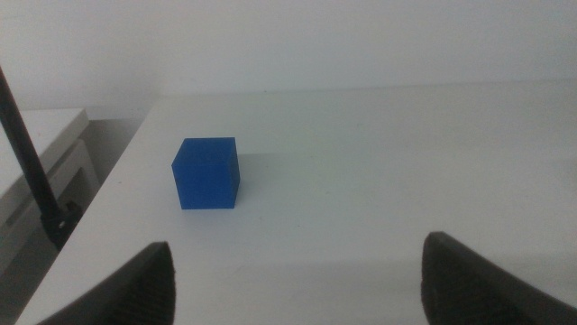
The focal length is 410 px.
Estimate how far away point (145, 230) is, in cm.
37.2
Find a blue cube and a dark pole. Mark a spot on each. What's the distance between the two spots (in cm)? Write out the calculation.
Blue cube: at (206, 173), depth ≈ 36.8 cm
Dark pole: at (32, 171), depth ≈ 40.6 cm
Gap across the image ≈ 18.0 cm
Depth gap = 40.6 - 36.8 = 3.8 cm
Total distance = √(gap across the image² + depth gap²) = √(18.0² + 3.8²) = 18.4 cm
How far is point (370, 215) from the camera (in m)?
0.375
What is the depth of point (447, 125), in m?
0.520
